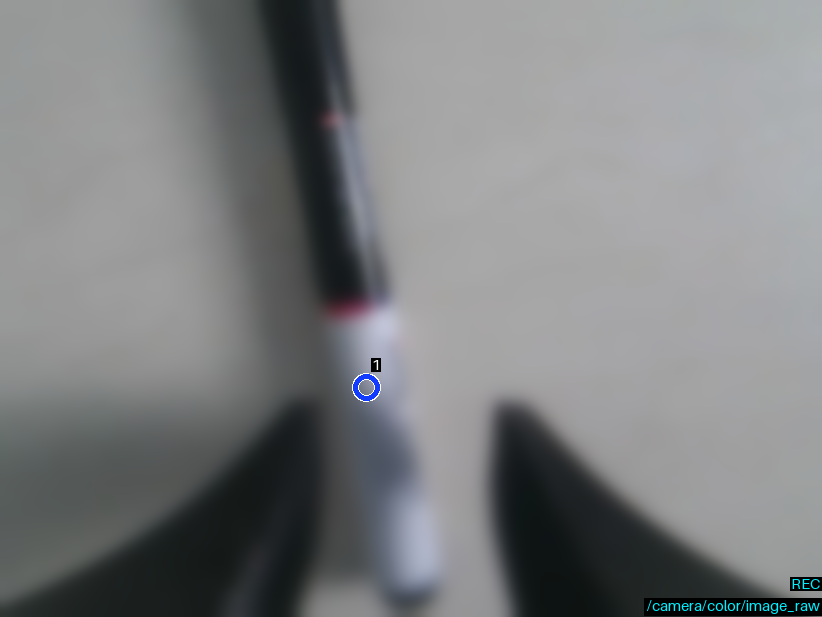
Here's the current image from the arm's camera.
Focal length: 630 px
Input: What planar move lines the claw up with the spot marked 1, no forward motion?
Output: Move 1.0 centimetres to the left and 0.6 centimetres up.
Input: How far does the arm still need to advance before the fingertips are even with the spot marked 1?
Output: Close to 1.2 centimetres.
